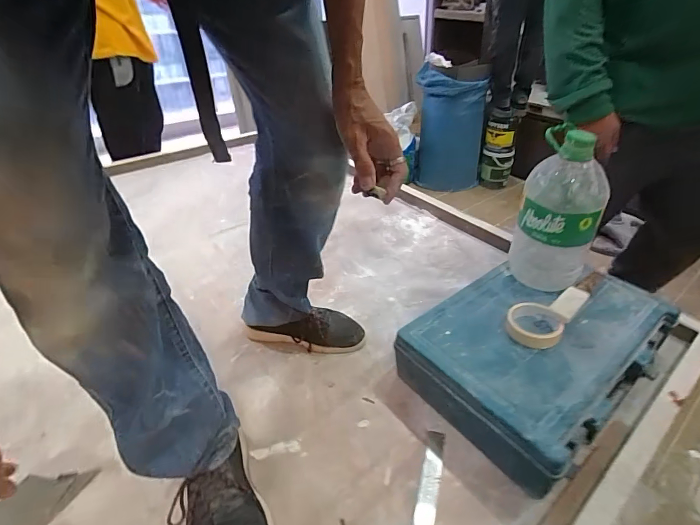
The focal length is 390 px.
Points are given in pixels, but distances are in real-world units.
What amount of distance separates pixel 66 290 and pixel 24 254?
0.164 ft

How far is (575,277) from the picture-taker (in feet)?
2.588

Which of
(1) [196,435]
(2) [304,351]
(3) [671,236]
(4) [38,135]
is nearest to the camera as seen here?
(4) [38,135]

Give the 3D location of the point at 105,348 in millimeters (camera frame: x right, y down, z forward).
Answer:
(-250, 89, 444)

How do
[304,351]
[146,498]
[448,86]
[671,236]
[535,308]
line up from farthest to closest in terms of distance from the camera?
[448,86]
[671,236]
[304,351]
[535,308]
[146,498]

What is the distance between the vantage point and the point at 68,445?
72.2 centimetres

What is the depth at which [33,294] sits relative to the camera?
1.240 ft

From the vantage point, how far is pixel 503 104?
212.7cm

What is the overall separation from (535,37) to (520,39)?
0.092m

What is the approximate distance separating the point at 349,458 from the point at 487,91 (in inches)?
82.52

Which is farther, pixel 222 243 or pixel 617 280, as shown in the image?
pixel 222 243

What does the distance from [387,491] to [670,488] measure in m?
0.839

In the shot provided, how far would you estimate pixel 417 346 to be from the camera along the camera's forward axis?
0.685 metres

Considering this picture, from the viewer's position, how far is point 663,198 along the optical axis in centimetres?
98.9

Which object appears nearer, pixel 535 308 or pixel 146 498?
pixel 146 498

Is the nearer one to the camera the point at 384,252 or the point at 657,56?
the point at 657,56

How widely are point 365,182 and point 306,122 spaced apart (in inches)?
4.95

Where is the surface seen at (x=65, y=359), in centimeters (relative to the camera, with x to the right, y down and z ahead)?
(-27.2, 9.4, 41.9)

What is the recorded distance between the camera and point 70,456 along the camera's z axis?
0.702 m

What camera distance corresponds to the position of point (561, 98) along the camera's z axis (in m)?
0.731

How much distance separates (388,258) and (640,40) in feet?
2.558

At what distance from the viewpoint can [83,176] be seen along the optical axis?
14.66 inches

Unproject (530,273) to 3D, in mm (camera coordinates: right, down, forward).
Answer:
(392, 24, 809)
